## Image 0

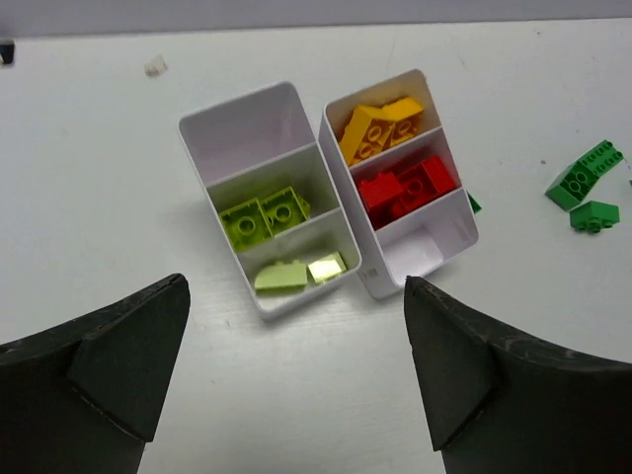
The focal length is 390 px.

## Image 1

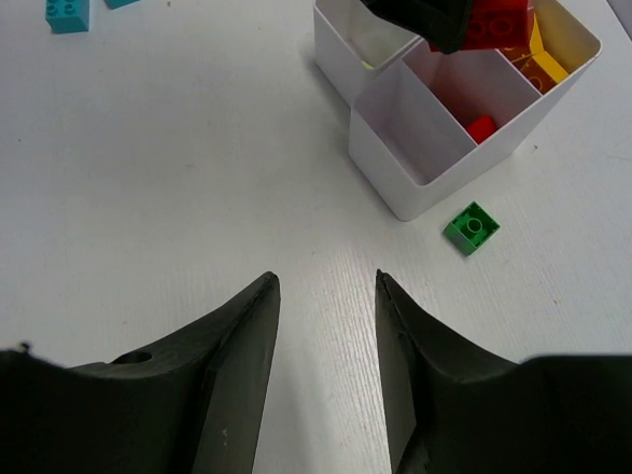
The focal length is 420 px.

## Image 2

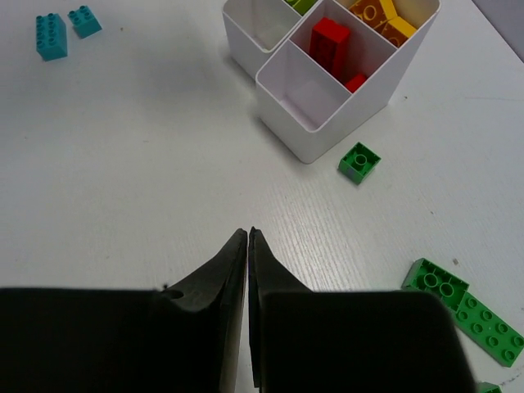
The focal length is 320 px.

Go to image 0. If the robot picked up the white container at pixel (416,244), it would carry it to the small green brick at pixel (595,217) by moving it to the right in the frame.
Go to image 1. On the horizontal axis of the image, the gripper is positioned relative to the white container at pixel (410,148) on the left.
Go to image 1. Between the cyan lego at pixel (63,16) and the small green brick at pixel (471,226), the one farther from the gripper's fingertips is the cyan lego.
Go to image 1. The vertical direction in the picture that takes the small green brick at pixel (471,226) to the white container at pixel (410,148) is up.
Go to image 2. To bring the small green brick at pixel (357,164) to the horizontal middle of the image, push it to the left.
